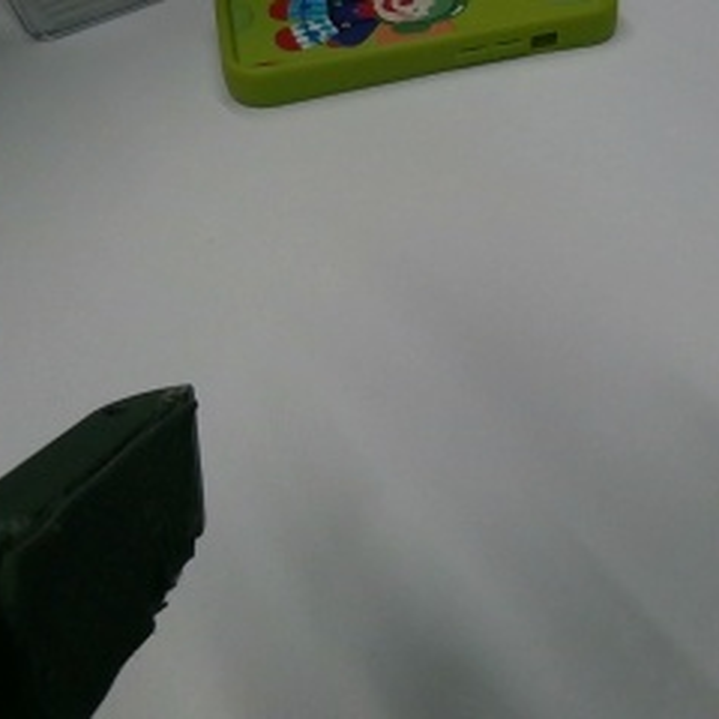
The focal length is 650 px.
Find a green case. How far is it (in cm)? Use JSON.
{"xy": [307, 49], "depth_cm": 23.7}
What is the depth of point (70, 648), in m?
0.06
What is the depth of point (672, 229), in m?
0.19
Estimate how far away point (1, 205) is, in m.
0.21
